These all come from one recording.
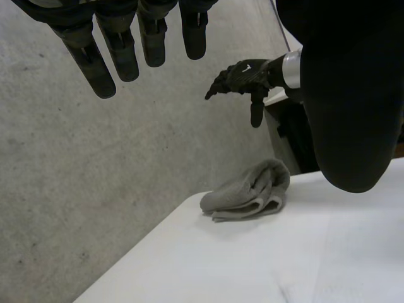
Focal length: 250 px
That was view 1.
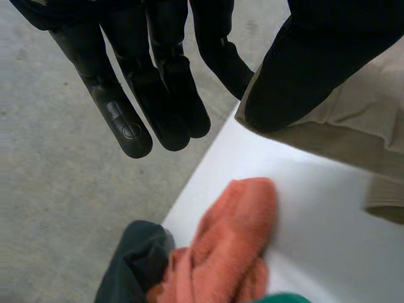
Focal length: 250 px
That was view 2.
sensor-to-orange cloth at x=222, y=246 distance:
22.0 cm.
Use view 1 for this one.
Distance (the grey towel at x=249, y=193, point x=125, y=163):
41.8 cm.
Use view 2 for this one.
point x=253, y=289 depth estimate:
20.2 cm.
